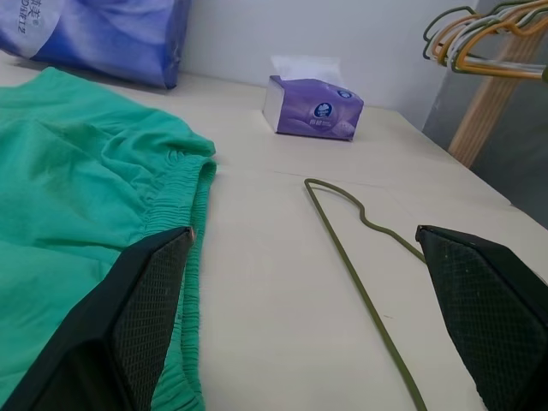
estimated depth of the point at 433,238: 9.4 centimeters
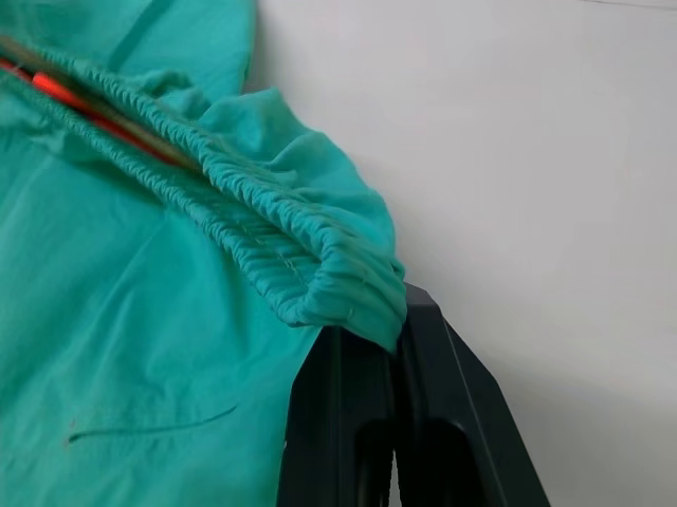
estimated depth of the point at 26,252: 15.3 centimeters
